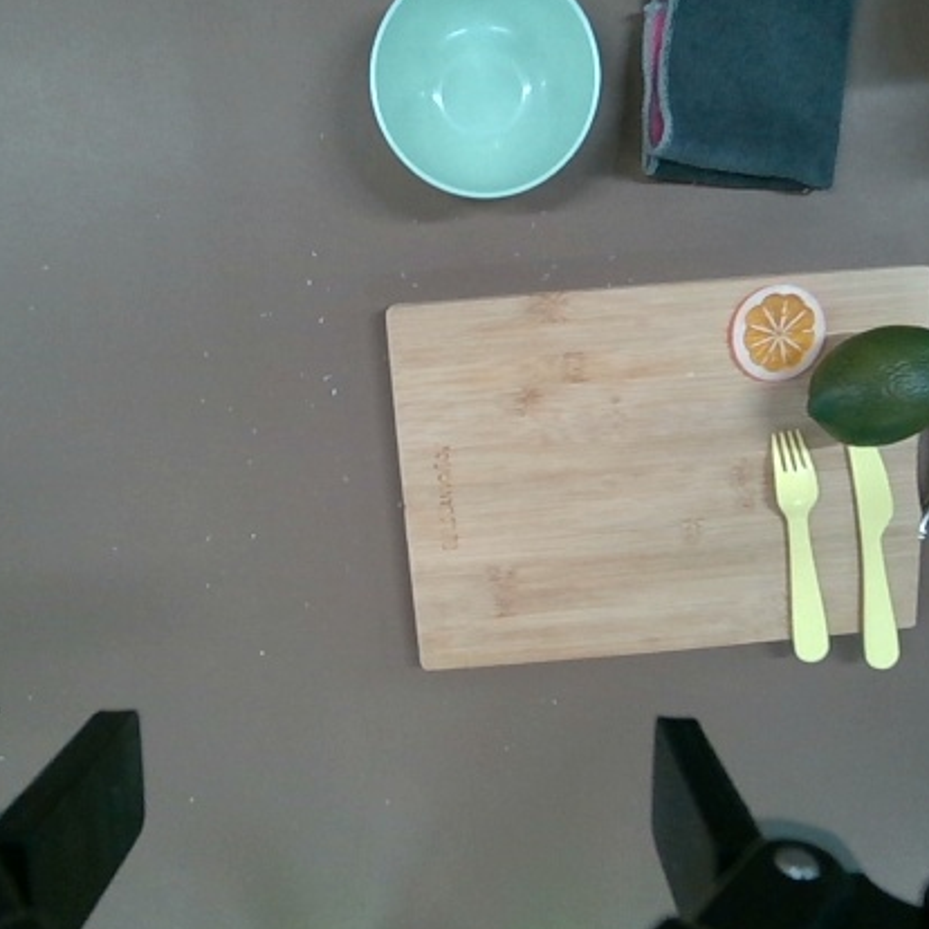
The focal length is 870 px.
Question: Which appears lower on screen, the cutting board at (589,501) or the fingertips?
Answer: In the picture, the fingertips appear lower than the cutting board at (589,501).

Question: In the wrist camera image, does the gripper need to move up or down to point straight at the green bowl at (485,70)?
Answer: In the camera picture, the vertical way to aim at the green bowl at (485,70) is up.

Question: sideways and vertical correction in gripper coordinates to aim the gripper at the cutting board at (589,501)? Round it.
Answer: Aligning the claw with the cutting board at (589,501) in the gripper's own frame takes 9 cm to the right and 4 cm down.

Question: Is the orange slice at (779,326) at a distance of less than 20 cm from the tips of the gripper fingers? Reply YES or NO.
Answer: NO

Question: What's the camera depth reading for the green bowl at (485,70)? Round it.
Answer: The camera sees the green bowl at (485,70) at a depth of 49 cm.

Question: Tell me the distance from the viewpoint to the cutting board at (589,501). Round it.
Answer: The estimated depth of the cutting board at (589,501) from the camera is 55 cm.

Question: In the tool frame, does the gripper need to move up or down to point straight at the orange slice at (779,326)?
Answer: In the gripper frame, pointing straight at the orange slice at (779,326) requires the gripper to move up.

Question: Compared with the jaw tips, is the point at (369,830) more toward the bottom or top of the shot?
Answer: The point at (369,830) is closer to the bottom edge than the jaw tips.

